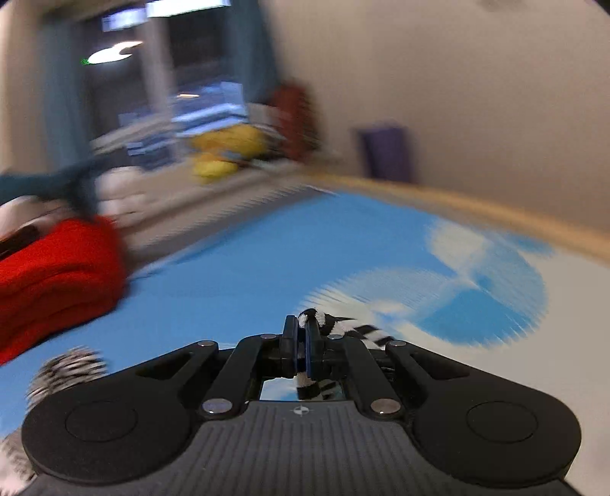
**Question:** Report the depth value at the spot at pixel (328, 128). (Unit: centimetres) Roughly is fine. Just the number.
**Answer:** 124

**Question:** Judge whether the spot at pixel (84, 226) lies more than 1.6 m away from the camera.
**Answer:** no

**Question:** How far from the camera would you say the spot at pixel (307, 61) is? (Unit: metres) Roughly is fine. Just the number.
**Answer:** 1.11

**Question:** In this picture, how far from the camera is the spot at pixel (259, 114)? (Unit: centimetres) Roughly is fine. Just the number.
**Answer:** 150

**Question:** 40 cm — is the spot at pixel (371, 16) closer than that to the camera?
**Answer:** no

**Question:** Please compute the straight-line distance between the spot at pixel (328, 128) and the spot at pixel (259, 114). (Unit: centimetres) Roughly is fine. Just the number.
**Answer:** 50

